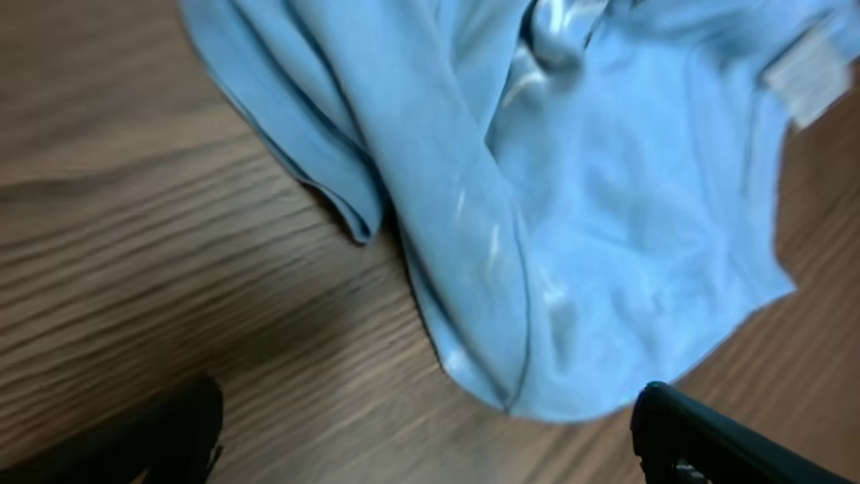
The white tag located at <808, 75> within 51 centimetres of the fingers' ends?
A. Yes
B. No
A
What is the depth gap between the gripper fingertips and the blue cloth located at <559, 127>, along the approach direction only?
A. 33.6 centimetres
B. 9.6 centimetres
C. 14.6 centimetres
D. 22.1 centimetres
B
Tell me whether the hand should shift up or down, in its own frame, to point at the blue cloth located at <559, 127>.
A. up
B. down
A
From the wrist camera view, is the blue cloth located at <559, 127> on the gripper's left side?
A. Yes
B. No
B
